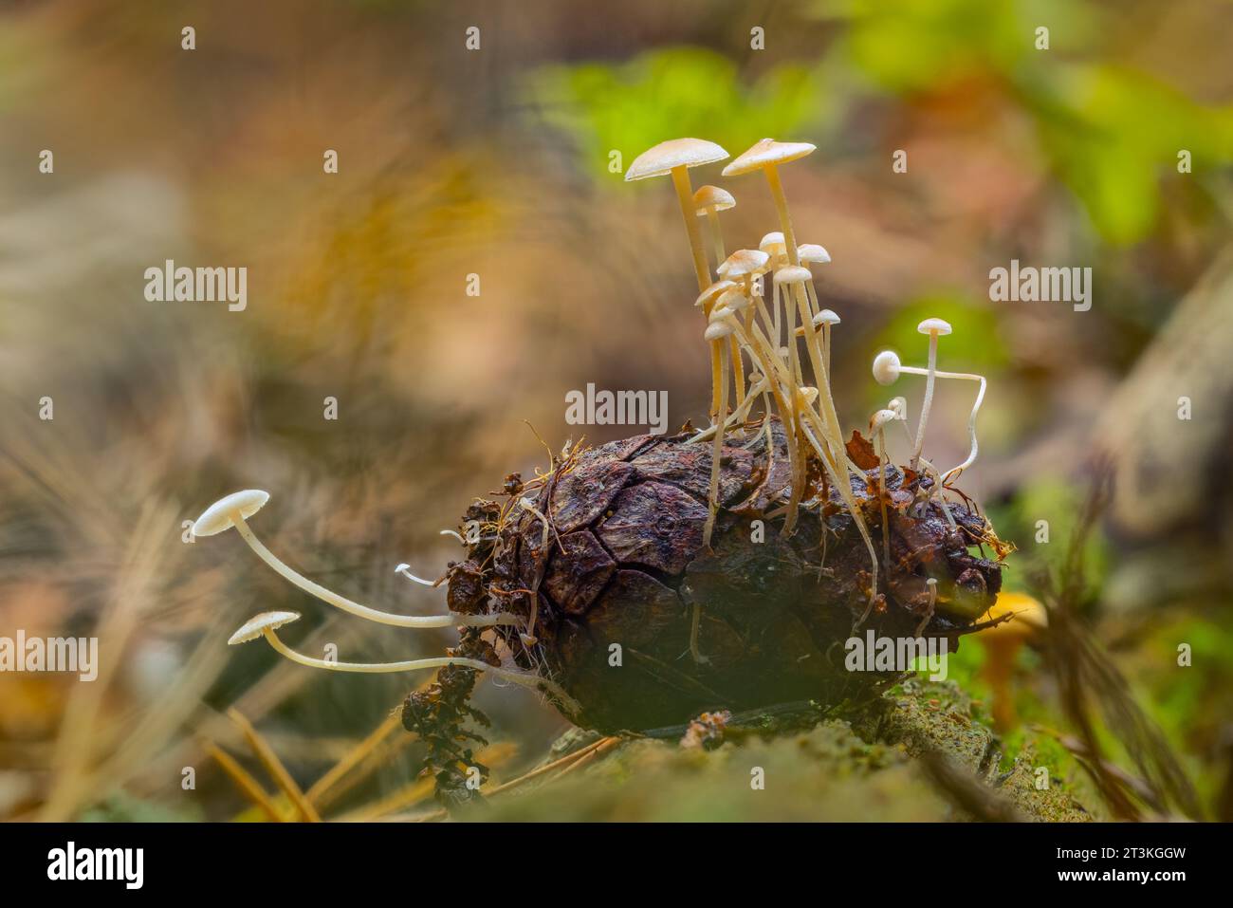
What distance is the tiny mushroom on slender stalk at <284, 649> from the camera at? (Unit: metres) 0.119
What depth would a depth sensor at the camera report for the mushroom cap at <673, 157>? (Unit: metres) 0.112
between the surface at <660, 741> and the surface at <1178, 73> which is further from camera surface at <1178, 73>
